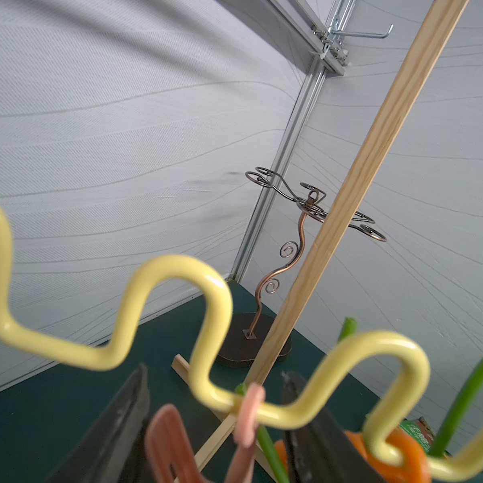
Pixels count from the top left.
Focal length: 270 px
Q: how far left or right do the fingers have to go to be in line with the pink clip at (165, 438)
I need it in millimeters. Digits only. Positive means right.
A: -15
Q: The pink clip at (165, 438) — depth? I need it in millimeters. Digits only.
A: 79
